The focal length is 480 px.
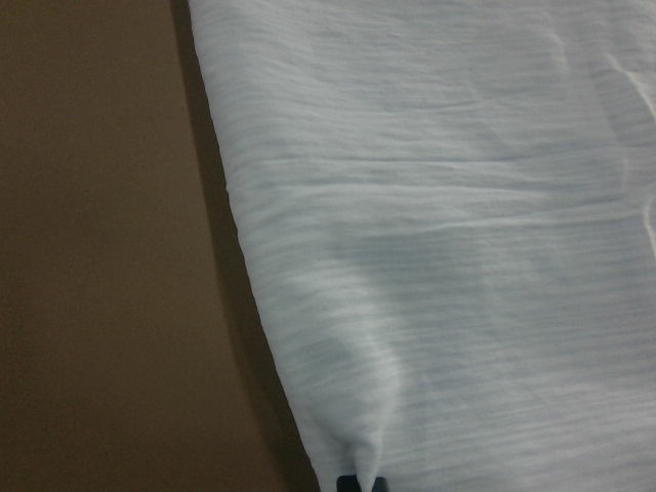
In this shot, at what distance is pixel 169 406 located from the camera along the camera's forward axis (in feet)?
0.54

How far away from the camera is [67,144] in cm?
18.3

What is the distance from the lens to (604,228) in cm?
20.3

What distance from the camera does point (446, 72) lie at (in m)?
0.21

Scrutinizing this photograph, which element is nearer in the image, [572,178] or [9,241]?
[9,241]

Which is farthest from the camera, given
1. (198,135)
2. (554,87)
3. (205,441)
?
(554,87)

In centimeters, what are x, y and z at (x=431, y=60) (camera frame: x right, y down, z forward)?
(4.6, -8.4, 21.2)

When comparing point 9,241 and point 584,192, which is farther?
point 584,192

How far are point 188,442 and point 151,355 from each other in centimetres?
3.3

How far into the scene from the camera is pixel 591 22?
0.23 m

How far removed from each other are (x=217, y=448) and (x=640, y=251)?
188mm

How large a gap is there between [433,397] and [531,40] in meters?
0.17

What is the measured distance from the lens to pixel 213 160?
0.19 m

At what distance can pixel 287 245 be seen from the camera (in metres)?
0.17

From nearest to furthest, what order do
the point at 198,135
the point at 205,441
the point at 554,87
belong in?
the point at 205,441, the point at 198,135, the point at 554,87

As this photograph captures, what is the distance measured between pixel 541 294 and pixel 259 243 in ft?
0.38

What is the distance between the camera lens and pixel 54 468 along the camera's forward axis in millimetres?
156

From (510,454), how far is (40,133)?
0.702ft

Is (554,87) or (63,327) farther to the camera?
(554,87)

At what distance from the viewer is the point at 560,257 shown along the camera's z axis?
7.76 inches

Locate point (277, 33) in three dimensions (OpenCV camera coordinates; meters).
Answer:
(-0.021, -0.090, 0.198)

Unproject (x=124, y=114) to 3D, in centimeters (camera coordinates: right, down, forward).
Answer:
(-8.1, -5.3, 18.9)

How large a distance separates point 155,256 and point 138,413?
5.5 centimetres
